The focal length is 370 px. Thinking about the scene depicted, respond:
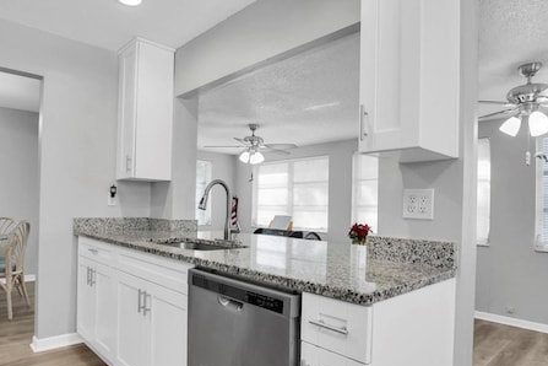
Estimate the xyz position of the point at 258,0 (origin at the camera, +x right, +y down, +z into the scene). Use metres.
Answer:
(-0.11, -1.14, 2.38)

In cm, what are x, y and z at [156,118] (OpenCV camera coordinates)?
(-98, -53, 302)

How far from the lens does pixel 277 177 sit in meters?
8.39

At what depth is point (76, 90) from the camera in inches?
118

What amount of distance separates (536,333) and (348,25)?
4.01 m

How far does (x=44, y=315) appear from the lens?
2.73 metres

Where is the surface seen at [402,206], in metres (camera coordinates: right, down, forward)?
(0.58, 0.11, 1.69)

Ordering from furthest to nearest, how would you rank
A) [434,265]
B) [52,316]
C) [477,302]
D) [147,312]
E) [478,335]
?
[477,302] → [478,335] → [52,316] → [147,312] → [434,265]

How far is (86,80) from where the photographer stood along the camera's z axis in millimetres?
3061

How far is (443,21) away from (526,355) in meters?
3.22

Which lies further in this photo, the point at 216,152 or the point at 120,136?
the point at 216,152

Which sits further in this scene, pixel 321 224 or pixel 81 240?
pixel 321 224

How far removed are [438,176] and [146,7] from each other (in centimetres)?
212

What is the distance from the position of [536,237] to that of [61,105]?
5.02m

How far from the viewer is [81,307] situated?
109 inches

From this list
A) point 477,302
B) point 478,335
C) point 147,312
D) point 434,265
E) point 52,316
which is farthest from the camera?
point 477,302

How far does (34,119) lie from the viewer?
17.4ft

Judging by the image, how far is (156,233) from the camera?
2894mm

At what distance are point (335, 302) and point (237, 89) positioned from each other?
11.1ft

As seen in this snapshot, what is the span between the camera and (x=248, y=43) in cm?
245

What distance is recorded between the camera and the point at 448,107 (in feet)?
4.87

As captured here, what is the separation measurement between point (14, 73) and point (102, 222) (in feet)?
4.35

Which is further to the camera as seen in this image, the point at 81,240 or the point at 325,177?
the point at 325,177
